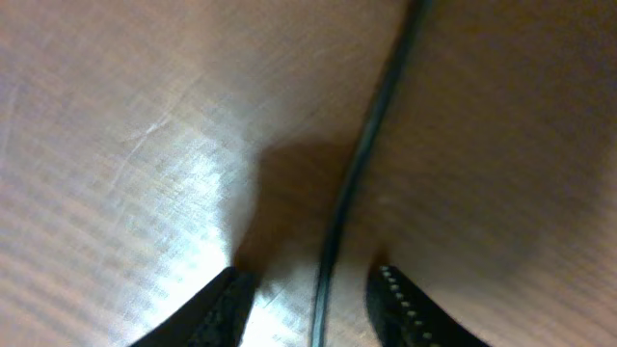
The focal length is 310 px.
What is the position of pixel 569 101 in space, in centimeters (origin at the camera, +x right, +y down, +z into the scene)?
(6.6, -1.9, 7.9)

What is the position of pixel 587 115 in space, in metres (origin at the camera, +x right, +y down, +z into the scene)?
(0.072, -0.015, 0.080)

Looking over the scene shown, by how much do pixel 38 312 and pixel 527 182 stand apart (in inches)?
6.00

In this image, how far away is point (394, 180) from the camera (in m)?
0.086

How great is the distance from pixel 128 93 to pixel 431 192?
0.085m

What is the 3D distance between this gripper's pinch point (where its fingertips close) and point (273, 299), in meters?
0.011

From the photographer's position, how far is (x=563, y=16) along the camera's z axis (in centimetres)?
7.4

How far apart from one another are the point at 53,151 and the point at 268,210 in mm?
61

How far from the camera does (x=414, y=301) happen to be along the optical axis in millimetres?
72

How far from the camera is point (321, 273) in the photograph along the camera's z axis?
3.64 inches

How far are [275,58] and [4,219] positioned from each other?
0.091 metres

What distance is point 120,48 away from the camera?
7.8cm

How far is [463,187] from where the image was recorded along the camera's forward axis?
8.6 cm

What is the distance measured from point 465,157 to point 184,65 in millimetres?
77

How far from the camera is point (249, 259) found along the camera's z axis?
0.092 meters

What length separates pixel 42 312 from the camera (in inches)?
3.87

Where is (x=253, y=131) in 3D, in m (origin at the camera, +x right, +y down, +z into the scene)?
(-0.015, -0.011, 0.083)

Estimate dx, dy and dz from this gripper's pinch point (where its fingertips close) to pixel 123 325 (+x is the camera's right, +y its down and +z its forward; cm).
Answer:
(-5.9, 1.5, 0.4)

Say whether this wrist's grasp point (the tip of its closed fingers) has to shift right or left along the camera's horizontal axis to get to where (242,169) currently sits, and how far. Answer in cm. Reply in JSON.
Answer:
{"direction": "left", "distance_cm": 1.8}

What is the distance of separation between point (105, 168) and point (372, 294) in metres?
0.084

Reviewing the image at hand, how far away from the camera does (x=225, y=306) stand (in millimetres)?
79
